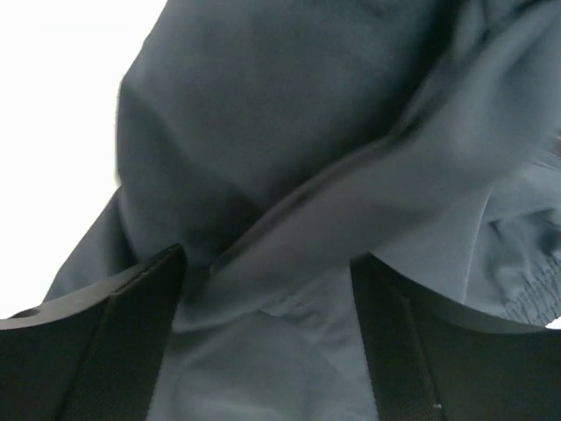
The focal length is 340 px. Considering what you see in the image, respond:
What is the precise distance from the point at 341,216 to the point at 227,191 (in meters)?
0.047

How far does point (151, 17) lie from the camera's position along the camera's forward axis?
124 mm

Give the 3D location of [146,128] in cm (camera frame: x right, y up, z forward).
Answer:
(-5.1, 3.3, 12.9)

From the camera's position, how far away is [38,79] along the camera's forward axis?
12.8 centimetres

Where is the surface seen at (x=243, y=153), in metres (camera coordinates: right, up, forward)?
(-0.015, 0.025, 0.134)

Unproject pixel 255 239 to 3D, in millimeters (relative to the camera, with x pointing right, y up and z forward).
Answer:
(-10, -10, 141)

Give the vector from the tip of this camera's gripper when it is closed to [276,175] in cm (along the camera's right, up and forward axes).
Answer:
(0.5, 3.3, -1.1)

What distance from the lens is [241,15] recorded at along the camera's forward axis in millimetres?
113

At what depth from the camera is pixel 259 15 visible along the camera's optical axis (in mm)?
113

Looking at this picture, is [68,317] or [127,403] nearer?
[68,317]

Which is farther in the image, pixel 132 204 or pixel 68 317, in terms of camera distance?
pixel 132 204

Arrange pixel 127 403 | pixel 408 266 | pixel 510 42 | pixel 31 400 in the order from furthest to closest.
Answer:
pixel 408 266, pixel 510 42, pixel 127 403, pixel 31 400

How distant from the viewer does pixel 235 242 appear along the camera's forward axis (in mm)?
148

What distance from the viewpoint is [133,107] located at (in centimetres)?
12.6

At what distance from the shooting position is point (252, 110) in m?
0.128

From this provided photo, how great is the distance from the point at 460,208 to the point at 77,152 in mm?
167

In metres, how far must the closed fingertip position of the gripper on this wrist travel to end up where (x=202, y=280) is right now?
0.031

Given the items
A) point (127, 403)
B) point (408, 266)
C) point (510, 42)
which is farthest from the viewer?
point (408, 266)

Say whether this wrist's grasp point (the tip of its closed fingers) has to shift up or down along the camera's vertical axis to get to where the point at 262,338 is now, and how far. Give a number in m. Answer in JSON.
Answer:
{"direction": "down", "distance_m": 0.045}

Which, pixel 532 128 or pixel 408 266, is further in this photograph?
pixel 408 266

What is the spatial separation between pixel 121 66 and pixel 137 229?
65 millimetres

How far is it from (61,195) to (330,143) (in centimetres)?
12.1

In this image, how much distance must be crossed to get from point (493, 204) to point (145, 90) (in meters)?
0.176

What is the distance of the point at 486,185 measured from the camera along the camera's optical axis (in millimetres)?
142

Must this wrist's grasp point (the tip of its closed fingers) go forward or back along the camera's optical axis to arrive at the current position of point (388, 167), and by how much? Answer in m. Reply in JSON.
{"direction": "back", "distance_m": 0.020}

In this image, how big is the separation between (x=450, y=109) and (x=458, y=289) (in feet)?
0.305

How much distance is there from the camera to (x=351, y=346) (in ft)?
0.543
